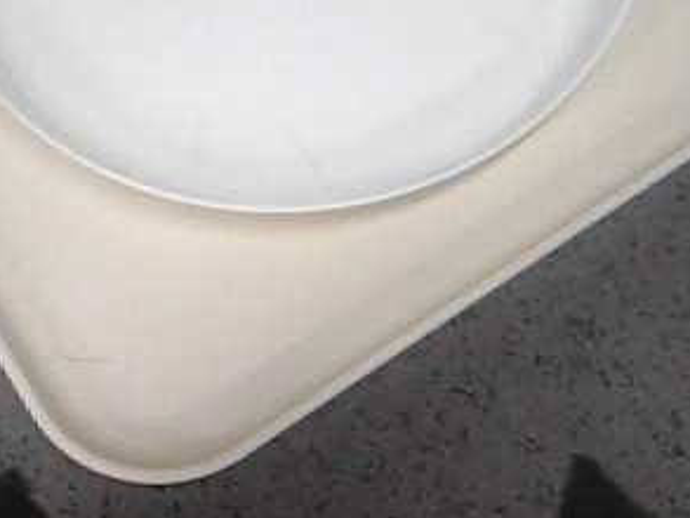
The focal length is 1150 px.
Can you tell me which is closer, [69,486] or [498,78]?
[69,486]

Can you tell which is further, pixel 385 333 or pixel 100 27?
pixel 100 27

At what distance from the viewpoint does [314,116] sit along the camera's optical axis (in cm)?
29.6

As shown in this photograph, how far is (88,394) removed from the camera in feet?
0.887

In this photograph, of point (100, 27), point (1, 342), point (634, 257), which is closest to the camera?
point (1, 342)

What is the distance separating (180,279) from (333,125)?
0.183 ft

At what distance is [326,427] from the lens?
26.9 cm

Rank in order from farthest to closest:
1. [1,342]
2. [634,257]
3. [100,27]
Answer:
[100,27] → [634,257] → [1,342]

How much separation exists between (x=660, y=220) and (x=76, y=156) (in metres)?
0.144

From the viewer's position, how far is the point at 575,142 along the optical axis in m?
0.295

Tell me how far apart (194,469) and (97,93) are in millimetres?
103

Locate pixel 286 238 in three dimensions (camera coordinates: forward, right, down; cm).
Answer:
(28.5, -1.5, -0.5)

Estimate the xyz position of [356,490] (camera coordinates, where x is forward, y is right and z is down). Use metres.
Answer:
(0.263, 0.003, 0.053)

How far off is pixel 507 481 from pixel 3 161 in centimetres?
14.8

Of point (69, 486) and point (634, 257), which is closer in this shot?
point (69, 486)

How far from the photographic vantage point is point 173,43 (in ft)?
0.997

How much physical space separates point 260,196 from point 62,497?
86 mm

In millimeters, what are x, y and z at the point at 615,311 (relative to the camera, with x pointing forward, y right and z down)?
(280, 65, 13)

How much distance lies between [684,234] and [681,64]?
0.047 metres

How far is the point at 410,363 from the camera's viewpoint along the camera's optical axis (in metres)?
0.275

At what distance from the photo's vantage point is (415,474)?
0.869 feet

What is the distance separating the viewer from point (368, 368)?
265 mm

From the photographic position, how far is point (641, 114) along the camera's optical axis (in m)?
0.298
